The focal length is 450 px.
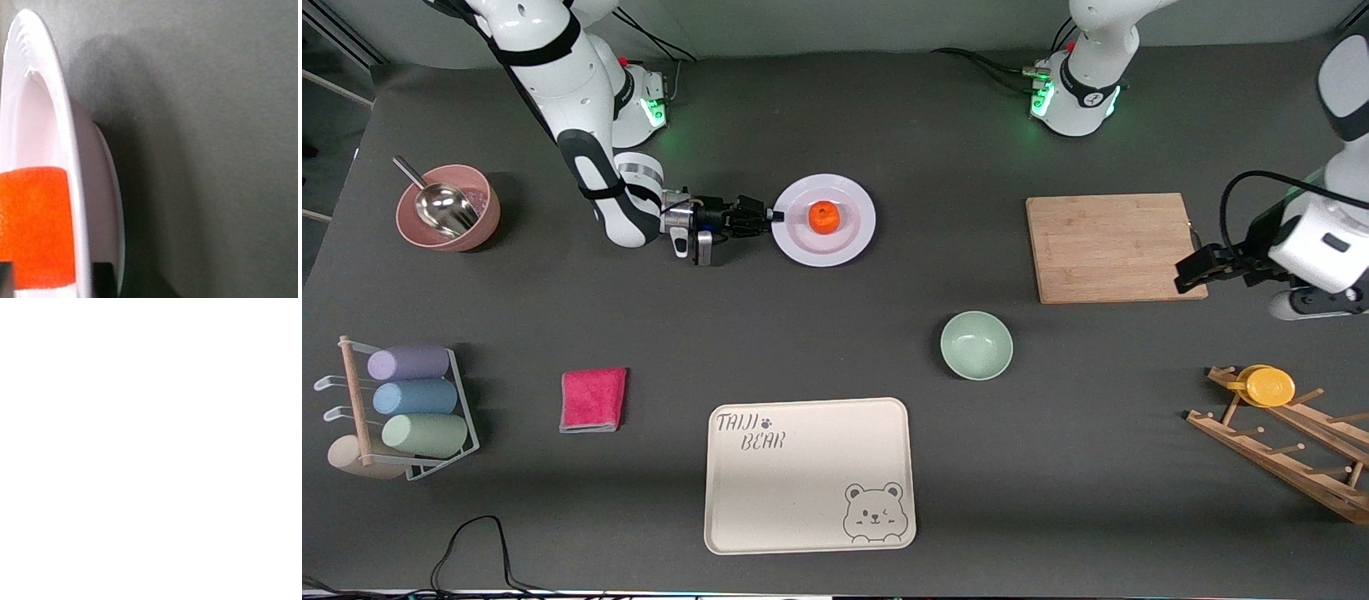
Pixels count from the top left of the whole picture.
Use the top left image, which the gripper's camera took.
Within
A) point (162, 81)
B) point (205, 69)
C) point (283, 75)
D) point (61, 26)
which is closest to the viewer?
point (283, 75)

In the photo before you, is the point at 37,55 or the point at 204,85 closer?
the point at 204,85

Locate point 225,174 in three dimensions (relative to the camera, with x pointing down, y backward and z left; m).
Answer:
(0.007, -0.129, -0.021)

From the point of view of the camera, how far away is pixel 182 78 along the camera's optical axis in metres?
0.148

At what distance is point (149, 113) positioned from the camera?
170 mm

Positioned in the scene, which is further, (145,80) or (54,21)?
(54,21)

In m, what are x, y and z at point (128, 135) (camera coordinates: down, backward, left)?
(-0.006, -0.188, 0.009)

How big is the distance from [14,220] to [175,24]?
0.105 metres

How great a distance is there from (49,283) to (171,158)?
8.2 centimetres

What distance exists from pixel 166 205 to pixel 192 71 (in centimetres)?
4.9

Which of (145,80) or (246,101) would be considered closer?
(246,101)

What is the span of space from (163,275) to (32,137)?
0.502 ft

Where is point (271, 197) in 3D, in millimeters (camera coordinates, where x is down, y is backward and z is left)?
(12, -114, -29)

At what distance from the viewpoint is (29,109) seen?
273 mm

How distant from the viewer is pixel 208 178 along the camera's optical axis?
138mm

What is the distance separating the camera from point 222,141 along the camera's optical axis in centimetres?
13.0

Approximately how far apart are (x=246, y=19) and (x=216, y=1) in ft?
0.048

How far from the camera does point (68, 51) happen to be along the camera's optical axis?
0.265 metres

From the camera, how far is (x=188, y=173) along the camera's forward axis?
0.147 m

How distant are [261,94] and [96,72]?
0.120 m

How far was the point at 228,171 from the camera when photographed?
0.421ft

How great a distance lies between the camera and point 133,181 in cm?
18.8

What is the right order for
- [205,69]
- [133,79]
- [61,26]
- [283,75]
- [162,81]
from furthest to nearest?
1. [61,26]
2. [133,79]
3. [162,81]
4. [205,69]
5. [283,75]
